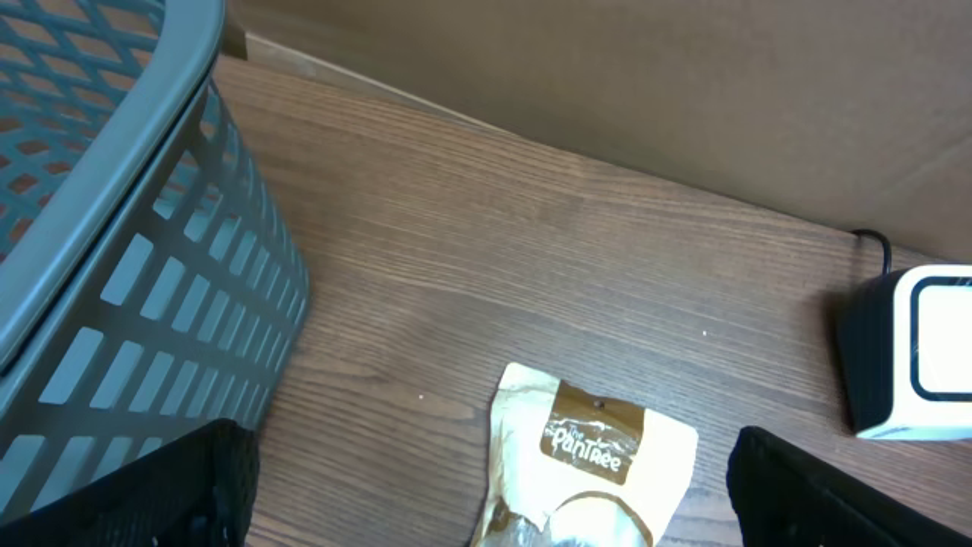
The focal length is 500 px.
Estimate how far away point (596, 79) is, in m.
0.415
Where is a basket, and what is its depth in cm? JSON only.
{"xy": [154, 272], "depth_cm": 18.7}
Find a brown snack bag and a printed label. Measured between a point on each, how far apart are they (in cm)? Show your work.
Brown snack bag: pixel (593, 456), depth ≈ 35.6 cm
Printed label: pixel (596, 424), depth ≈ 36.4 cm
Offset across the image ≈ 2.1 cm
Depth offset = 36.4 - 35.6 = 0.8 cm
Straight-line distance = √(offset across the image² + depth offset²) = √(2.1² + 0.8²) = 2.2 cm
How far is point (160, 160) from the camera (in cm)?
15.6
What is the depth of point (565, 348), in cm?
40.9
